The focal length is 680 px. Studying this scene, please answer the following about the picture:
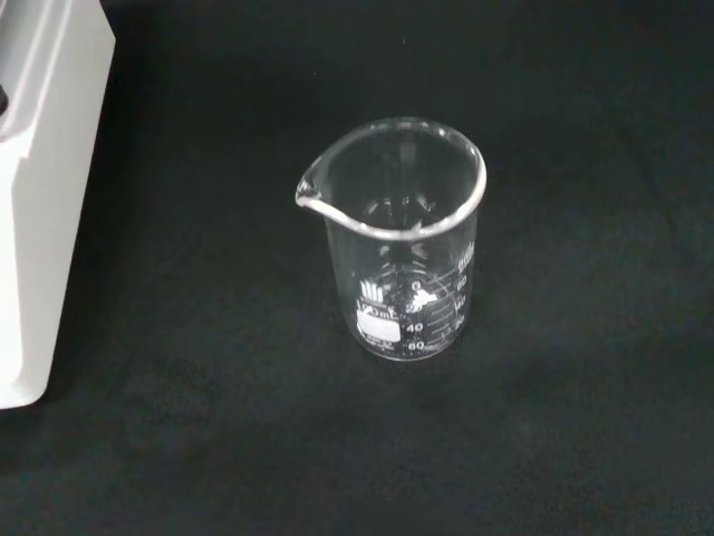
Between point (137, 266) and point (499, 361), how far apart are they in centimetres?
15.8

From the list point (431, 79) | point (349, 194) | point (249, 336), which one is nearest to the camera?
point (349, 194)

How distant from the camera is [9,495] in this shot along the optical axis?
0.779 feet

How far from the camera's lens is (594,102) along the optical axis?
341 mm

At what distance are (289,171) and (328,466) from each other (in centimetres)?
14.9

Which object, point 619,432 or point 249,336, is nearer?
point 619,432

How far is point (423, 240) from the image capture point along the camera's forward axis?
0.198m

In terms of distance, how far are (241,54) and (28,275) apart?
0.193m

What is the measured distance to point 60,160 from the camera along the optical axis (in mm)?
295

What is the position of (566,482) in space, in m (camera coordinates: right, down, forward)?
(0.067, 0.070, 0.225)

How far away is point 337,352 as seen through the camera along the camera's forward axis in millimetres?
263

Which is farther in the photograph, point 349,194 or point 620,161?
point 620,161

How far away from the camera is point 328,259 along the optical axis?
29.1 cm

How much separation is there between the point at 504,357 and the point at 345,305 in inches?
2.48

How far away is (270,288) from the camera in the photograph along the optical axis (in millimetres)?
284

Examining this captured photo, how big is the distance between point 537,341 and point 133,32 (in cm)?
30.3

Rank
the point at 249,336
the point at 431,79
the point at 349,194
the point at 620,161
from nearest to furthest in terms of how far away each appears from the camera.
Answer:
1. the point at 349,194
2. the point at 249,336
3. the point at 620,161
4. the point at 431,79

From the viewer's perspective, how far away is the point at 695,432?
232 millimetres

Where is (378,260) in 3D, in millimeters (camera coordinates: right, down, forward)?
(6, -3, 208)

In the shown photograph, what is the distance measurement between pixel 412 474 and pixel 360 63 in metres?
0.233

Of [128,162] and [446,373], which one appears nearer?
[446,373]

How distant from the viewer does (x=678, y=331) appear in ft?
0.843

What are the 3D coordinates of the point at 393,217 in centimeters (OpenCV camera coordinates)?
(1.2, -1.8, 24.1)
